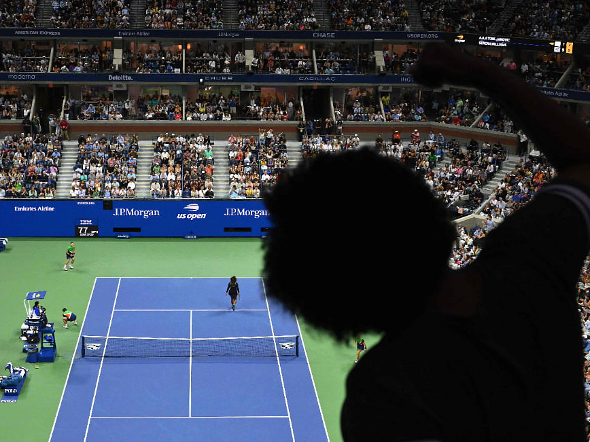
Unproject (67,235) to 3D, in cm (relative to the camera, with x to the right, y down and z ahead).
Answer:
(-1076, 68, 3945)

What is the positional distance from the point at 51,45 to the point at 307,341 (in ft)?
92.9

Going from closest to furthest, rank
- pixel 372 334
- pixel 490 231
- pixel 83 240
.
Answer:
pixel 372 334, pixel 490 231, pixel 83 240

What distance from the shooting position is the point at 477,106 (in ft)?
158

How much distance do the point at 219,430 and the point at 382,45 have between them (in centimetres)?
3218

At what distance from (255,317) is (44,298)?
323 inches

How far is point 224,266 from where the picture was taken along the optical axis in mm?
35790

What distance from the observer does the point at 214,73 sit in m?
47.2

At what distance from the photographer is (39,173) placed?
40.9 m

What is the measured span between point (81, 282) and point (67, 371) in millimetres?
8124

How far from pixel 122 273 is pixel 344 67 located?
20478mm

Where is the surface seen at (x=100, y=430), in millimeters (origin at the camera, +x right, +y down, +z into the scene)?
(-5230, 5641, 22400)

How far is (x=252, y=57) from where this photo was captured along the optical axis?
158 feet

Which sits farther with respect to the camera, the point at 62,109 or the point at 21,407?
the point at 62,109

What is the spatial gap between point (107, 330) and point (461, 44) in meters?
28.1

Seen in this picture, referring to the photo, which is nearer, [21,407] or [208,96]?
[21,407]

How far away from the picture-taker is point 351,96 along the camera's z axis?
50.0m

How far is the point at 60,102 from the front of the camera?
4836cm

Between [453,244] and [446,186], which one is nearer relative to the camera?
[453,244]

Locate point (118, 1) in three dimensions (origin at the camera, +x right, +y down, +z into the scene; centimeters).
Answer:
(-1028, -1279, 4871)

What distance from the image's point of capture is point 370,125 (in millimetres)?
47778

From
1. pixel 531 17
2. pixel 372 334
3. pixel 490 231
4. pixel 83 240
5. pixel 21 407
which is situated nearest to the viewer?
pixel 372 334

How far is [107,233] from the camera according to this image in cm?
3967
